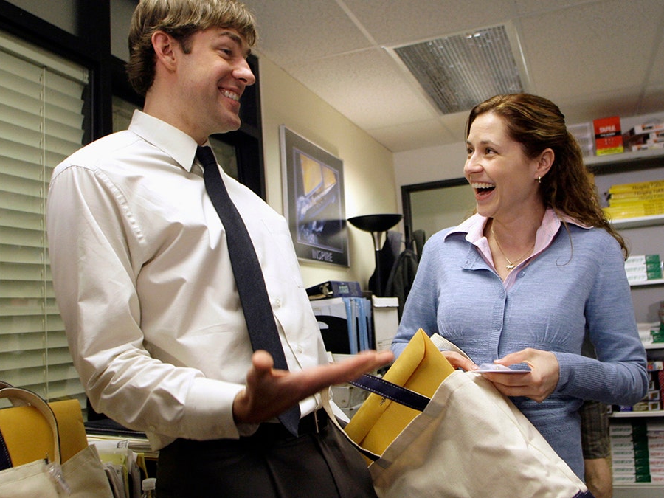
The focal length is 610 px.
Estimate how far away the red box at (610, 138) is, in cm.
443.4
